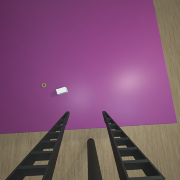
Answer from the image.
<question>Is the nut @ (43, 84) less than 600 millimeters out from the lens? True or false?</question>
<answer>True</answer>
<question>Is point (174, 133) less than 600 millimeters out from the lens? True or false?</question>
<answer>False</answer>
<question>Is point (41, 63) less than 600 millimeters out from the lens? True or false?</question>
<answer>True</answer>
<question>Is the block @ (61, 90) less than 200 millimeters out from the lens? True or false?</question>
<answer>False</answer>
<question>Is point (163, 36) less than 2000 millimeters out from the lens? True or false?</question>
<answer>True</answer>
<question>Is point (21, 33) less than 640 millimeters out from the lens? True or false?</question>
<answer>True</answer>
